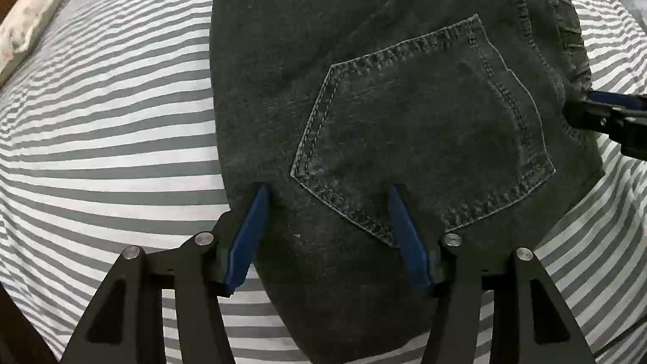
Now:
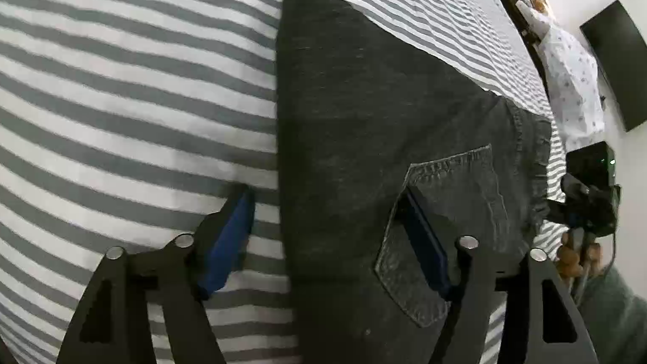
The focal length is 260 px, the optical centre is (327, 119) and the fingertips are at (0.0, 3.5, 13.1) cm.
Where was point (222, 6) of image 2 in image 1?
[183, 33]
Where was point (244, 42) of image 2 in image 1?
[198, 47]
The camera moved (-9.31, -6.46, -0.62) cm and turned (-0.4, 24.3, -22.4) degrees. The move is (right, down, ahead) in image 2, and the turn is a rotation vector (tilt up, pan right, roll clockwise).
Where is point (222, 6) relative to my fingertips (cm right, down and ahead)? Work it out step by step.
Match in image 1: (183, 33)
Lens distortion: too large to triangulate
Depth by eye ≈ 13.9 cm
Right of the camera ≈ -6.4 cm
Down from the camera ≈ -6.9 cm
Offset = (right, down, depth) - fingertips = (-6.4, -6.9, 13.9) - (0.0, 3.5, 13.1) = (-6.4, -10.4, 0.8) cm
Between the fingers? no
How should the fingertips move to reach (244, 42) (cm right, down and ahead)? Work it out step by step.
Match in image 1: (198, 47)
Lens distortion: too large to triangulate
Depth by eye ≈ 13.8 cm
Right of the camera ≈ -4.7 cm
Down from the camera ≈ -4.3 cm
Offset = (right, down, depth) - fingertips = (-4.7, -4.3, 13.8) - (0.0, 3.5, 13.1) = (-4.7, -7.8, 0.7) cm
Between the fingers? no
